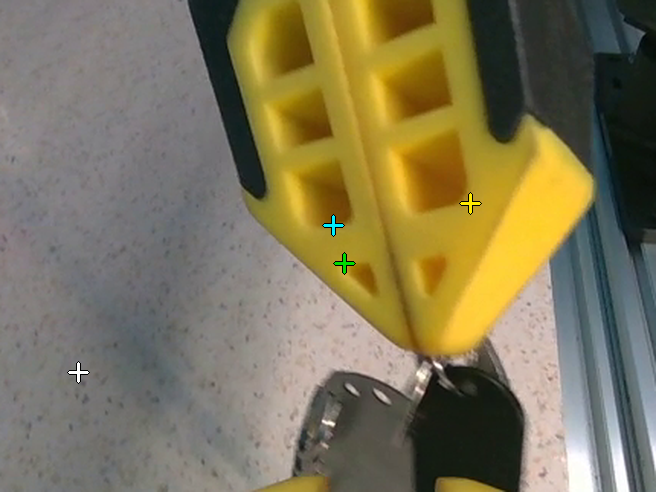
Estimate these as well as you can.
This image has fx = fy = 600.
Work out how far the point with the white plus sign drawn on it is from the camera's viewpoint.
Approx. 0.301 m.

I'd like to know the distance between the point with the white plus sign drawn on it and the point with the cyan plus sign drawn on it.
Approx. 0.250 m.

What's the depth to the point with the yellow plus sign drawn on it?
Approx. 0.081 m.

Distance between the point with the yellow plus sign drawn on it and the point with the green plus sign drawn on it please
Approx. 0.023 m.

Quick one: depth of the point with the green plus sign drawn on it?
Approx. 0.094 m.

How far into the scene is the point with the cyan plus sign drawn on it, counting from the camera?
Approx. 0.094 m.

